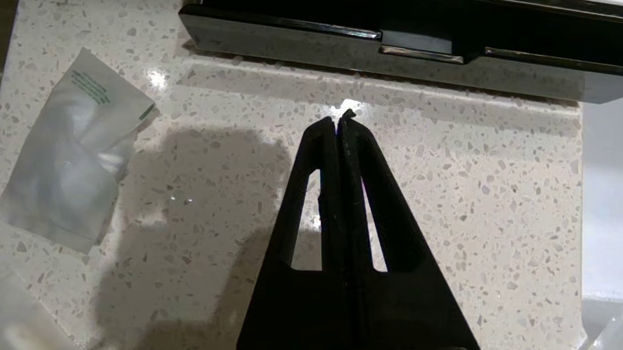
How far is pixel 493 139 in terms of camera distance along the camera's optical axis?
242 millimetres

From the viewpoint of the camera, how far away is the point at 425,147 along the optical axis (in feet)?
0.78

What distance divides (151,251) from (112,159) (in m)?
0.05

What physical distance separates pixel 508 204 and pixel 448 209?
33mm

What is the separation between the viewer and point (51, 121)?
0.652 feet

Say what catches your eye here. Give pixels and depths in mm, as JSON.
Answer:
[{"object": "box", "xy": [422, 63], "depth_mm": 204}]

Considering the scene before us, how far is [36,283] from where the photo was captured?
8.43 inches

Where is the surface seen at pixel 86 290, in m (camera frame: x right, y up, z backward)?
(-0.110, -0.056, -0.216)

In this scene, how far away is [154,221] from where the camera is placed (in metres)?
0.22

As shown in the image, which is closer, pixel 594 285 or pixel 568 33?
pixel 568 33

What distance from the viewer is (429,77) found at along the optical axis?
0.22m

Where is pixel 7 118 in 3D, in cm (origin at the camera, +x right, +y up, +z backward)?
(-15.5, 2.9, -21.9)

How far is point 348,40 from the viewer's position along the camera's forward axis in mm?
187

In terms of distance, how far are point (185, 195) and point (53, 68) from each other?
0.314 feet

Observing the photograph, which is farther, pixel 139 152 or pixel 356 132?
pixel 139 152

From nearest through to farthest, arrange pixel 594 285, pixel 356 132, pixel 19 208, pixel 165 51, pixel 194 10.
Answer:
pixel 356 132 → pixel 194 10 → pixel 19 208 → pixel 165 51 → pixel 594 285

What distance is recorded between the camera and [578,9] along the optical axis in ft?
0.59

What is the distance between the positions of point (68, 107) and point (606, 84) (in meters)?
0.25
